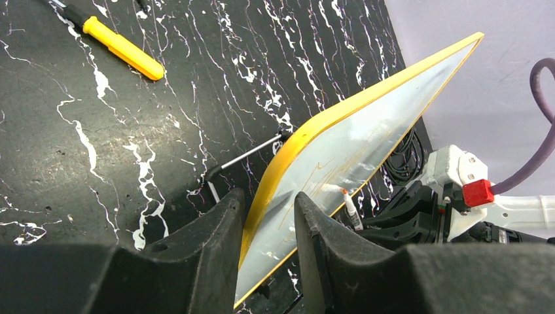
**Pick the one farther from the gripper's fingertips: the white marker at (351, 214) or the thin metal rod at (276, 137)?**
thin metal rod

**Which side of the whiteboard at (317, 150) are the gripper jaws on in the image, right or left?**
left

**The white marker at (351, 214) remains still. In the picture, must the whiteboard at (317, 150) travel down or up to get to it?**
down

**The thin metal rod at (276, 137) is the target. Does the whiteboard at (317, 150) need to go farther from the camera or closer to it to reach it? Answer with one word.**
farther

